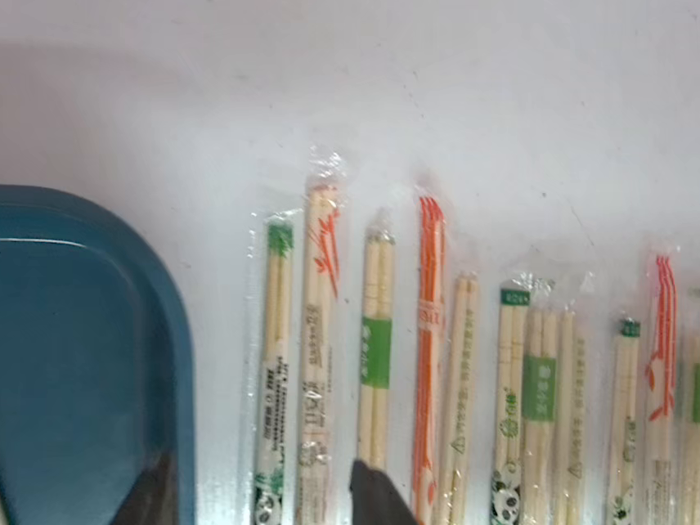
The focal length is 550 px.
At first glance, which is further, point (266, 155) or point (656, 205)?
point (656, 205)

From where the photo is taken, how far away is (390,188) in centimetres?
24.2

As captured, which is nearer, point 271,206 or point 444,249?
point 271,206

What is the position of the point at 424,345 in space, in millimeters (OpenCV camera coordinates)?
(29, 31, 250)

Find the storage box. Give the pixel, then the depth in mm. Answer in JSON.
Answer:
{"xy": [49, 356], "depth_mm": 200}

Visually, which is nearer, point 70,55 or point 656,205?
point 70,55

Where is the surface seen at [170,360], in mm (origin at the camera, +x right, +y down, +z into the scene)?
(-73, 36, 216)

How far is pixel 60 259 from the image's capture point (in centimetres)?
19.7

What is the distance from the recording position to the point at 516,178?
262 mm

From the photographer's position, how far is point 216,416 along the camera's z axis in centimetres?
22.5

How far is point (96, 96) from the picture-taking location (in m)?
0.20

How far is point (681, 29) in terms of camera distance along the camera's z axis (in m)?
0.28

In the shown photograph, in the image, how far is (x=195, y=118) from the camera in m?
0.21

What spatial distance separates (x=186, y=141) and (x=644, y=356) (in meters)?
0.23

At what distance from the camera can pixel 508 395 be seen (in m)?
0.27

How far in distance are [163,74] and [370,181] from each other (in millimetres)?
96

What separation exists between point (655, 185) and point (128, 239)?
245 mm
